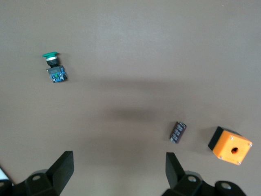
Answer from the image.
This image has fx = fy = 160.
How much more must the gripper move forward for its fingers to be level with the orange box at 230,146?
Projected onto the approach axis, the distance from the fingertips to the orange box at 230,146 comes to 27.0 cm.
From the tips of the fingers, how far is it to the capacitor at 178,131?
From the end effector fingertips to the capacitor at 178,131 it is 34.9 cm.
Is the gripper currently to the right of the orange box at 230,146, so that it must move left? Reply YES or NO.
NO
